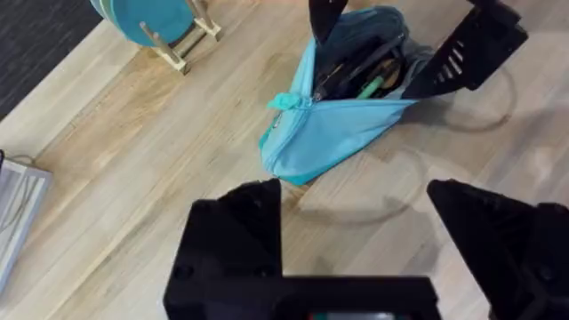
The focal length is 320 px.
Q1. The bag, length end to end? In centimeters, please.
A1. 22.1 cm

Q2. Which is further into the scene, the light wooden stand at pixel (172, 54) or the bag?
A2. the light wooden stand

